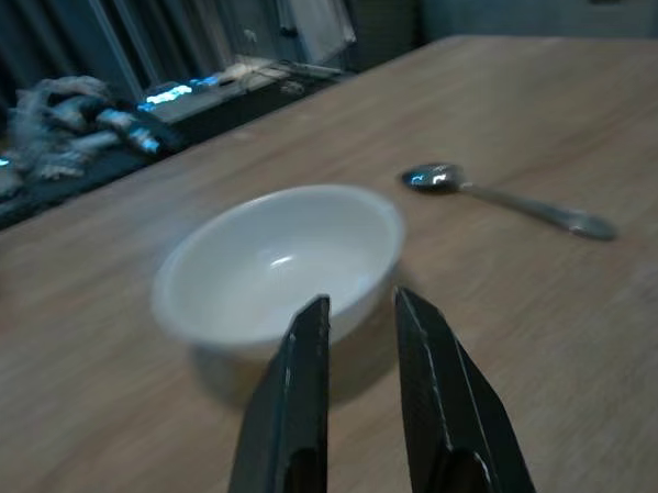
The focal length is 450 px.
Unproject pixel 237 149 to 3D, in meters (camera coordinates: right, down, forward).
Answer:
(-0.116, -0.124, 0.578)

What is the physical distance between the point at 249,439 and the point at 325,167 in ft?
1.314

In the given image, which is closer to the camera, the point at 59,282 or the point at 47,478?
the point at 47,478

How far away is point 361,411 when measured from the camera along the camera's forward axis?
0.216 meters

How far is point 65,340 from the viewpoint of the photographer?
331mm

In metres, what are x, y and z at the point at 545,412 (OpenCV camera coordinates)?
(0.094, 0.072, 0.193)

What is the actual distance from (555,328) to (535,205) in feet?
0.358

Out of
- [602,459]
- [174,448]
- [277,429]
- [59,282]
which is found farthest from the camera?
[59,282]

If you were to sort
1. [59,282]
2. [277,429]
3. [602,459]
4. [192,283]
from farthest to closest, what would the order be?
[59,282] > [192,283] > [602,459] > [277,429]

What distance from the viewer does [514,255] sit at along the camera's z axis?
0.277m

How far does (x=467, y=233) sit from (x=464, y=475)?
0.837 feet

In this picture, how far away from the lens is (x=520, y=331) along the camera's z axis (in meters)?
0.230

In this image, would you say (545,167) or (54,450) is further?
(545,167)

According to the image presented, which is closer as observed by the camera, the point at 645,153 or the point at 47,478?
the point at 47,478

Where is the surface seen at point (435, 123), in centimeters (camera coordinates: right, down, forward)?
(11.3, -12.9, 47.3)

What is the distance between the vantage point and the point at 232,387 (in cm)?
25.1

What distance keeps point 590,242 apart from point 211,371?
0.239m

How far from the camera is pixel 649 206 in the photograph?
28.1 centimetres

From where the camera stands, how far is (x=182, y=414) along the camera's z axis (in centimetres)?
24.5

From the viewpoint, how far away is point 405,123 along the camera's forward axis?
19.50 inches

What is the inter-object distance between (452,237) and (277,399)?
0.833 feet

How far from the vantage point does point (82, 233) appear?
0.489 m

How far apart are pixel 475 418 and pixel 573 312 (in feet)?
0.630
